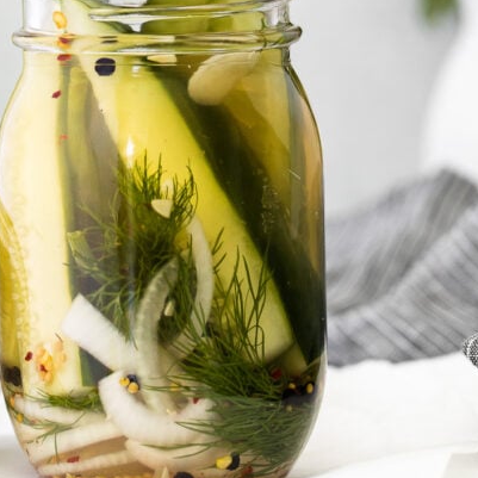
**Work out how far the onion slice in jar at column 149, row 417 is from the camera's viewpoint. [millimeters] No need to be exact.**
510

